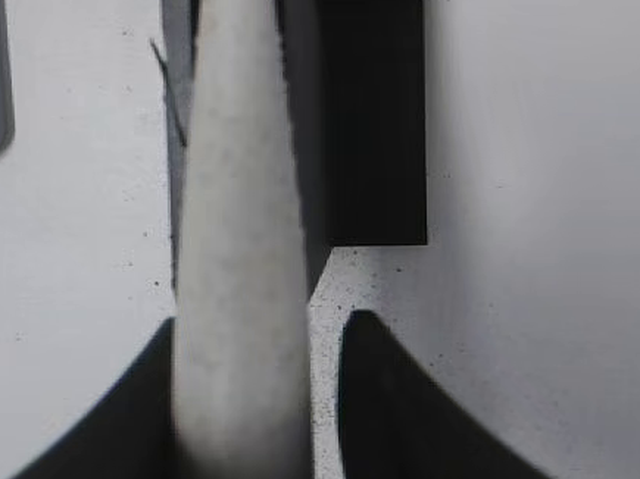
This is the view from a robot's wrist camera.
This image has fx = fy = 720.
The camera sees the point at 631,125 at a depth of 227 millimeters.
Between the point at 144,373 and the point at 108,8, the one closer to the camera is the point at 144,373.
The distance of the point at 74,227 from the point at 144,373 is about 161 millimeters.
Taking depth into account, the point at 593,196 and the point at 25,316 are 192 millimeters apart.
From the lens, the point at 626,443 is about 239 millimeters away.
Between the point at 108,8 and the point at 631,125, the distance is 170 millimeters.
The camera's distance to the point at 74,227 comes out to 243 millimeters.
